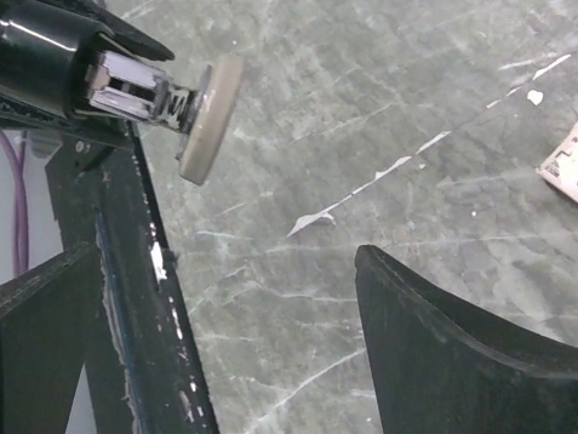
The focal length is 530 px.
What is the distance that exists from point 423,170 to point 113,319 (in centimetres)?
27.1

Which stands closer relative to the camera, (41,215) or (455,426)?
(455,426)

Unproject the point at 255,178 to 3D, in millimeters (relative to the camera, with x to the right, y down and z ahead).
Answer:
(-23, -26, 349)

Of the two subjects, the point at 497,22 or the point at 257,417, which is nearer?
the point at 497,22

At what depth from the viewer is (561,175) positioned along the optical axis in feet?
0.739

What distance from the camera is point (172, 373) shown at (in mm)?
372

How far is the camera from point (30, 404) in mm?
101

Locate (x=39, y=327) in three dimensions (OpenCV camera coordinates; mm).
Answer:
(-51, 23, 104)

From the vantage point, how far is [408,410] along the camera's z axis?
0.348 ft

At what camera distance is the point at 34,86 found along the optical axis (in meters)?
0.130

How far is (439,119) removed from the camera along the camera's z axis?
278 mm

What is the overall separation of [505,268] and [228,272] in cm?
17.4

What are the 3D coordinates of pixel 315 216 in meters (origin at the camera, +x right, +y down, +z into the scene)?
(0.015, -0.001, 0.317)

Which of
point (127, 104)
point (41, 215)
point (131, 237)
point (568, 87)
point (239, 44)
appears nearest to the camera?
point (127, 104)

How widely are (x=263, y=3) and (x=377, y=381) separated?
0.302 m

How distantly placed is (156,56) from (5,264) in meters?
0.459

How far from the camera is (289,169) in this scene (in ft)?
1.092

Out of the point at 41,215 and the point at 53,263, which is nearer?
the point at 53,263

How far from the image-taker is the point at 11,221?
543 mm

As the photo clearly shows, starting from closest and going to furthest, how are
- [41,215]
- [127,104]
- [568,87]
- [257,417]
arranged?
[127,104]
[568,87]
[257,417]
[41,215]

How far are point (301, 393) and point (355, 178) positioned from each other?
0.127m

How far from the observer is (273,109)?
34.6cm

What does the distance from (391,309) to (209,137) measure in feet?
0.195
